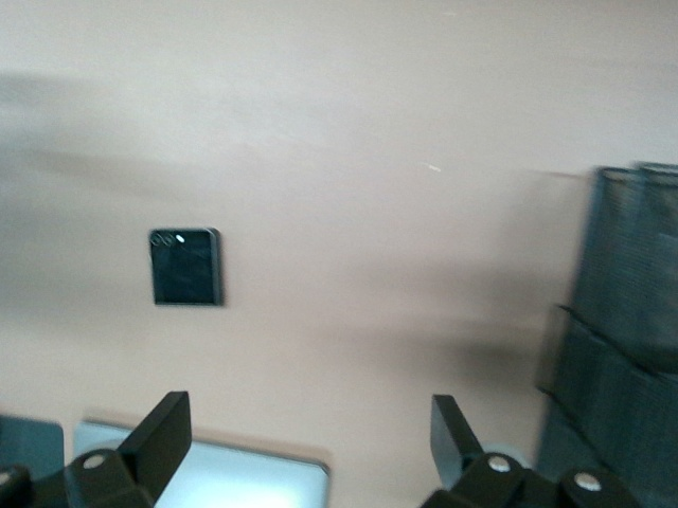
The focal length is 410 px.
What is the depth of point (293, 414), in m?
0.455
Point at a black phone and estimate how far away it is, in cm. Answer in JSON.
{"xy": [184, 254], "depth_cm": 43.9}
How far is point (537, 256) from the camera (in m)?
0.397
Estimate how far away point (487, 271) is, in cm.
40.5
